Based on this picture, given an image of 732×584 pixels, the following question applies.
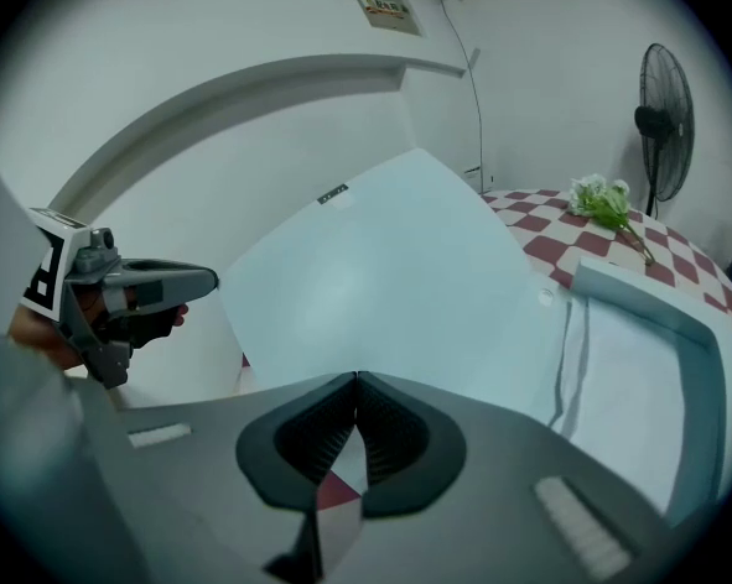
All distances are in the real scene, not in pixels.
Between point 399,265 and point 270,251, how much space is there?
0.419 ft

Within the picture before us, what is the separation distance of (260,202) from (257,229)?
0.403ft

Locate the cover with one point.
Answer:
(387, 281)

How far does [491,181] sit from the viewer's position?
1213 millimetres

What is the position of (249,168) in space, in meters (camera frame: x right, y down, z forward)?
(-0.491, -0.518, 0.620)

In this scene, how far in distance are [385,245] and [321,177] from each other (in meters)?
0.835

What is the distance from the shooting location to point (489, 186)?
48.49 inches

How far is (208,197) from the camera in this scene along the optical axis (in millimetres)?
575

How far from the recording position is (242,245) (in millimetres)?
729

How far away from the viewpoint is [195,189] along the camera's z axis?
53.1 cm

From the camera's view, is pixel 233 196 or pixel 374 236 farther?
pixel 233 196

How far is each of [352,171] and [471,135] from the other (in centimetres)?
101.3

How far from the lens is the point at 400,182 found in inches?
7.69

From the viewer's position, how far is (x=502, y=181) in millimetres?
1186

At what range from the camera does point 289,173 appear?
2.354 feet

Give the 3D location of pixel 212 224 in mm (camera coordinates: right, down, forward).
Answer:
(-647, -279, 625)

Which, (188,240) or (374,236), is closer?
(374,236)

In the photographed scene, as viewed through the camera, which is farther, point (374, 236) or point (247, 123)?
point (247, 123)
